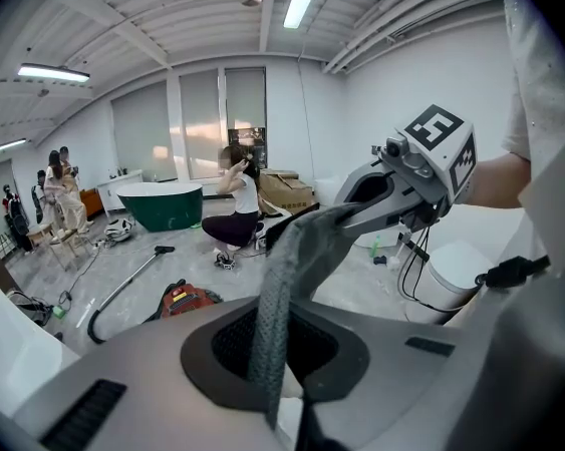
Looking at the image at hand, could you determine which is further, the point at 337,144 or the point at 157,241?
the point at 337,144

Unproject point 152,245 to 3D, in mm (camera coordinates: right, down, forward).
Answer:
(-1618, 253, 1497)

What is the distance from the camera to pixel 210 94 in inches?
83.13

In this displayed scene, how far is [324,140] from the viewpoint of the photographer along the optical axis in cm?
280.5

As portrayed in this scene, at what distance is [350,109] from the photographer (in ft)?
7.85

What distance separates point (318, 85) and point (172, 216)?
11.248ft

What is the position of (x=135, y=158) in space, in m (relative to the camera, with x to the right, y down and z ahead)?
(-3.090, -1.438, 2.222)

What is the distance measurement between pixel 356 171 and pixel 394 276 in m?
1.56

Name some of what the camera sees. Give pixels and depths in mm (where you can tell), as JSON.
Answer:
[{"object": "band", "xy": [281, 290]}, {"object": "vacuum cleaner", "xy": [188, 299], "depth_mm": 502}]

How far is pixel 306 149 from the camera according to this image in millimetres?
2870

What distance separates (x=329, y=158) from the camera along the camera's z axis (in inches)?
117.64

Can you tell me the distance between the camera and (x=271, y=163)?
2.95 metres

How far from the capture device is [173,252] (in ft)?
4.69

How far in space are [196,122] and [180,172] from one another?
106.0 cm

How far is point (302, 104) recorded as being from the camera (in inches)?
95.82

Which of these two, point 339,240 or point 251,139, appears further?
point 251,139

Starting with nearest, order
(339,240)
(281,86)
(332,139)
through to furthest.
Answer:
(339,240) < (281,86) < (332,139)

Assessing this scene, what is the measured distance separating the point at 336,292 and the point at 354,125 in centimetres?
285.3
